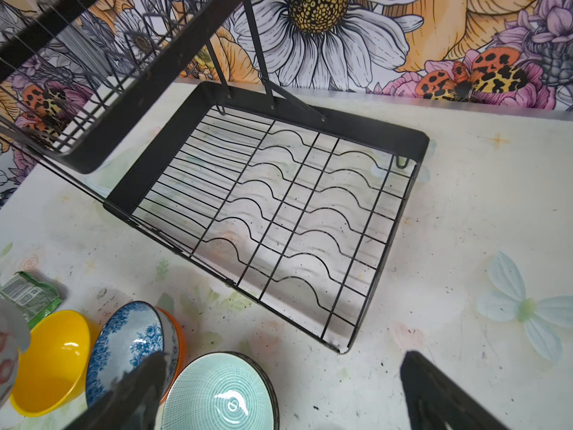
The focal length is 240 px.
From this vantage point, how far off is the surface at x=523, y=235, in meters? Around 0.315 m.
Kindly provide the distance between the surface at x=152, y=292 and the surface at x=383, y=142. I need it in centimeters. Close to 41.5 cm.
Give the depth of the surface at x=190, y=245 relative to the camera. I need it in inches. 15.3 in or so.
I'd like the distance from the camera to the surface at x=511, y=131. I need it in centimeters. Around 38.4 cm.
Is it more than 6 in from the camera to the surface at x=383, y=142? Yes
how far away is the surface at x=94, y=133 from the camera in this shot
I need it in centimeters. Around 15.4 cm.
